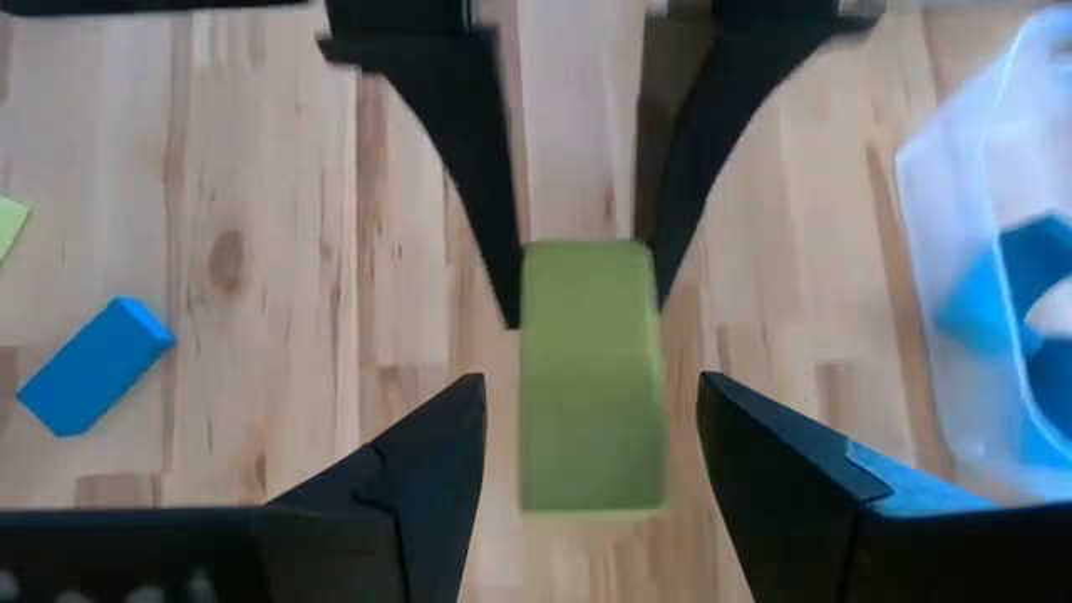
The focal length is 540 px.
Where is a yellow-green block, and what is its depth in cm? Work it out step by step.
Pixel: (593, 411)
Opposite edges: (592, 243), (592, 510)
Span in the image = 510 - 243 = 267 px
Actual span ≈ 5.8 cm
Depth = focal length · actual span / span in the image = 540 · 5.8 / 267 = 11.7 cm
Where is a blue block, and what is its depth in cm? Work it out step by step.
Pixel: (124, 340)
Opposite edges: (70, 342), (122, 394)
Span in the image = √((122 - 70)² + (394 - 342)²) = 74 px
Actual span ≈ 3.3 cm
Depth = focal length · actual span / span in the image = 540 · 3.3 / 74 = 24.1 cm
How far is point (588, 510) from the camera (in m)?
0.107
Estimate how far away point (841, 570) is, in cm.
6.3
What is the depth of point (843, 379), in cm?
26.8
